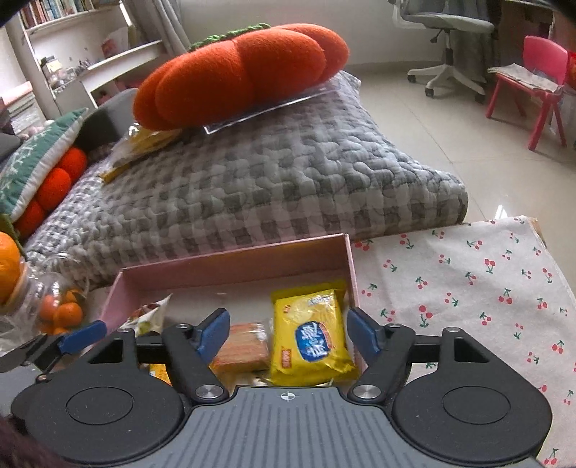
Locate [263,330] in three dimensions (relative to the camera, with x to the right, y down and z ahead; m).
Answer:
(-0.020, 0.064, 0.202)

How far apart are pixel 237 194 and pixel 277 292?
0.110m

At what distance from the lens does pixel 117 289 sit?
0.827 feet

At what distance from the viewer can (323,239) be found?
216mm

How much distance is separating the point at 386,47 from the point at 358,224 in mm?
1928

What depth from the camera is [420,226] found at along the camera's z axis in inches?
9.91

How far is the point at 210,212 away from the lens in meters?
0.272

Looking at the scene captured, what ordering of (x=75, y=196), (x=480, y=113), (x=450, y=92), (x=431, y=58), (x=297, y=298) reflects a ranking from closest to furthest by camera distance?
(x=297, y=298) < (x=75, y=196) < (x=480, y=113) < (x=450, y=92) < (x=431, y=58)

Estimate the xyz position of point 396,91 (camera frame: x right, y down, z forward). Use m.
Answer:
(0.625, -0.911, 1.278)

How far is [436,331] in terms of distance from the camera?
183mm

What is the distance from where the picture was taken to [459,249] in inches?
8.66

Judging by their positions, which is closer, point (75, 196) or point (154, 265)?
point (154, 265)

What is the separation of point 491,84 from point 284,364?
1.928 metres

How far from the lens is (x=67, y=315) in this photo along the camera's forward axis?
254 mm

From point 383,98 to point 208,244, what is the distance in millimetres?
1398

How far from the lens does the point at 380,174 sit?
244 mm

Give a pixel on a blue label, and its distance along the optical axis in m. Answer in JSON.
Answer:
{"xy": [311, 335], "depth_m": 0.186}

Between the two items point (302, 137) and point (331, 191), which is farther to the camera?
point (302, 137)

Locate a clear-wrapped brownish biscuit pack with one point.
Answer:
(242, 347)

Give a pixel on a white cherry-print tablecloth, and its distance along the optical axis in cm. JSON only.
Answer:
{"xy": [468, 288], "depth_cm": 19.4}
